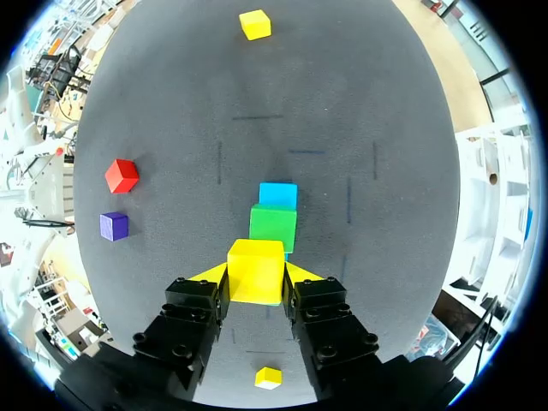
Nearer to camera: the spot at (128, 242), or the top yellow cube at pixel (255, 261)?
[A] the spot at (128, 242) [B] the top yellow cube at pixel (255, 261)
B
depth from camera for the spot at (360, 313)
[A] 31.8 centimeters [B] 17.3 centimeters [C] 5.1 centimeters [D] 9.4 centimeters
B
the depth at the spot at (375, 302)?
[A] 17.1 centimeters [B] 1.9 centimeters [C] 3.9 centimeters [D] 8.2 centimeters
A
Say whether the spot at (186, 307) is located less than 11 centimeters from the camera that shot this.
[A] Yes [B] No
A
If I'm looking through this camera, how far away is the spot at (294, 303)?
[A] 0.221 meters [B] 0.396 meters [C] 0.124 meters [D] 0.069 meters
D
